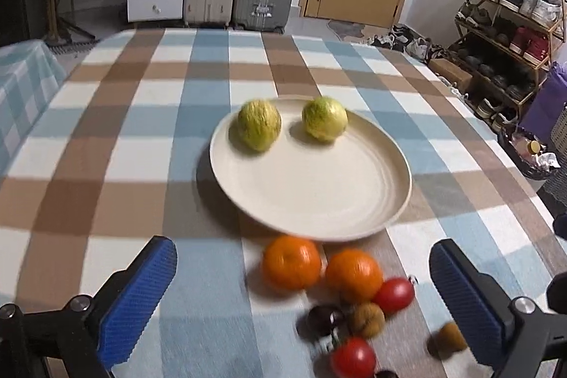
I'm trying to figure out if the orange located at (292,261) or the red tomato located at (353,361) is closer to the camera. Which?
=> The red tomato, I think.
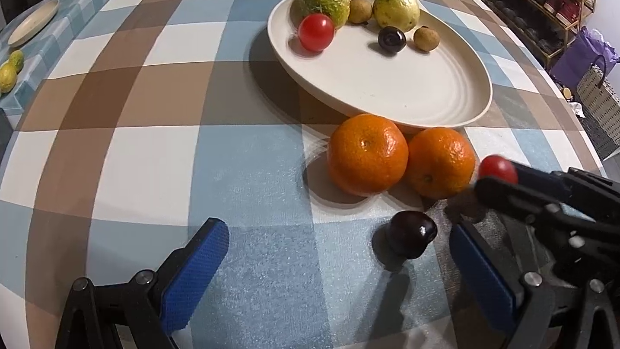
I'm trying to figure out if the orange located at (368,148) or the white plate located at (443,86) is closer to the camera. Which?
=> The orange, I think.
